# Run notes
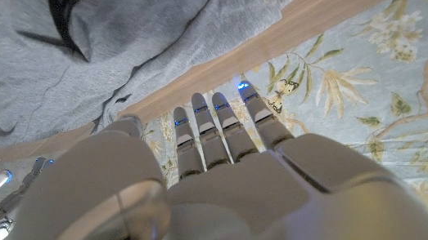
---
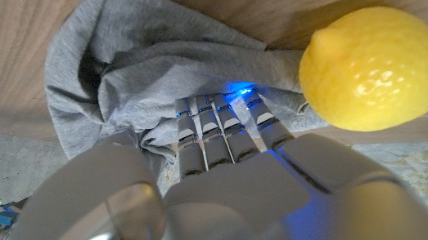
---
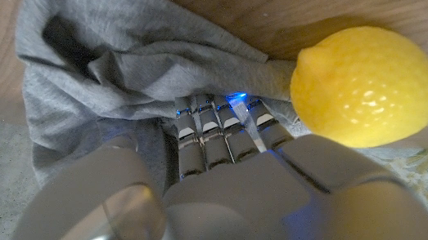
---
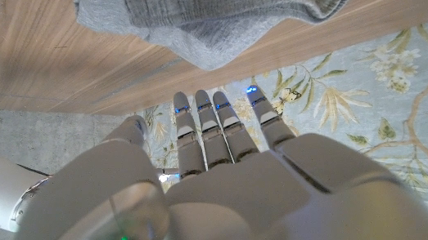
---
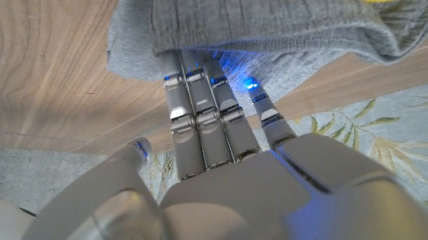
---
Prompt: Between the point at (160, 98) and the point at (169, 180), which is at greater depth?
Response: The point at (169, 180).

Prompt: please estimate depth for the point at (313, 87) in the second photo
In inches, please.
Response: Approximately 4.2 inches.

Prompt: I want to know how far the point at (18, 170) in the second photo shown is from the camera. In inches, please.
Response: Approximately 25.0 inches.

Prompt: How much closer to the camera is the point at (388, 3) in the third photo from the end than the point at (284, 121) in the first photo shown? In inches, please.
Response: 15.9 inches.

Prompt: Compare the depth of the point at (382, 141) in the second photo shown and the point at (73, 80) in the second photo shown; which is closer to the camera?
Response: The point at (73, 80) in the second photo shown.

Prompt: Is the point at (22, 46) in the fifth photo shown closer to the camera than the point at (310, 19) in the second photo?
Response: No.

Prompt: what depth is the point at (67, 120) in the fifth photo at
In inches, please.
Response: Approximately 16.0 inches.

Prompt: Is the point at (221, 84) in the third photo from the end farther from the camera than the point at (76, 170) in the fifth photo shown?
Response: No.

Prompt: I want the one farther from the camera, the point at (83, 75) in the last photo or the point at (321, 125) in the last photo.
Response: The point at (321, 125) in the last photo.

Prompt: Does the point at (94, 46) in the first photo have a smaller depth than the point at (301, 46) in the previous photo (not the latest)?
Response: Yes.

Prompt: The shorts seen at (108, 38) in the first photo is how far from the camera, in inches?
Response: Approximately 6.3 inches.

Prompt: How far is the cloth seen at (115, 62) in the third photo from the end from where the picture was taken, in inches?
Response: Approximately 4.5 inches.

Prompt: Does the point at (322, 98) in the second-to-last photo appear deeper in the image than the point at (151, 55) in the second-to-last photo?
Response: Yes.

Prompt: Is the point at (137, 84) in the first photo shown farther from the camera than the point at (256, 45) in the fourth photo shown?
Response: No.

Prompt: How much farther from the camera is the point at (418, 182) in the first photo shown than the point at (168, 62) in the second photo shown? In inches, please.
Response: 10.6 inches.

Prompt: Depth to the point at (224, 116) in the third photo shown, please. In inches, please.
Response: Approximately 4.5 inches.

